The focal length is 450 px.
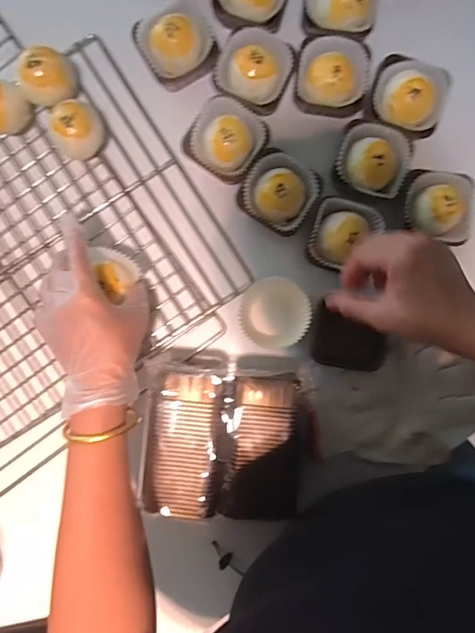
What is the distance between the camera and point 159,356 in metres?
0.48

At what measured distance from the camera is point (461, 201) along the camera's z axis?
458 mm

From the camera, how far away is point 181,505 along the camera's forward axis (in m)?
0.41

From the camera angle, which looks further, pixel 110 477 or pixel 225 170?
pixel 225 170

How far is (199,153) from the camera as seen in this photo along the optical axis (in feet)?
1.50

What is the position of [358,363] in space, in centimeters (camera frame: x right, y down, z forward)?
(12.8, 4.9, 47.6)

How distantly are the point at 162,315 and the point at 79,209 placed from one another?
145mm

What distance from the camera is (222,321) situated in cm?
48.9

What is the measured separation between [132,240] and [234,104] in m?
0.17

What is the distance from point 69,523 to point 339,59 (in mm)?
483

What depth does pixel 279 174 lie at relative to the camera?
1.474 ft

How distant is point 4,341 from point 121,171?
22.3cm

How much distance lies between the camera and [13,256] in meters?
0.48

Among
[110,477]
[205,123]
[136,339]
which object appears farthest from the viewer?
[205,123]

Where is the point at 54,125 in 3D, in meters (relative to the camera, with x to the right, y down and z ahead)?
(-0.176, -0.184, 0.434)

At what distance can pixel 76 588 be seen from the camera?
1.050ft

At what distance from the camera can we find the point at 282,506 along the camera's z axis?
16.83 inches

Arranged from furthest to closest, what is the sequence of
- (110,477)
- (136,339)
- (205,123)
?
(205,123) → (136,339) → (110,477)

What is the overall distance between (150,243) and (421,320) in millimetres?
289

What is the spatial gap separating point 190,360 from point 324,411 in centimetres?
15.5

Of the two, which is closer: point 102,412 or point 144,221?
point 102,412

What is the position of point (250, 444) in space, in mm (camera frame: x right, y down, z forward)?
(13, 122, 425)
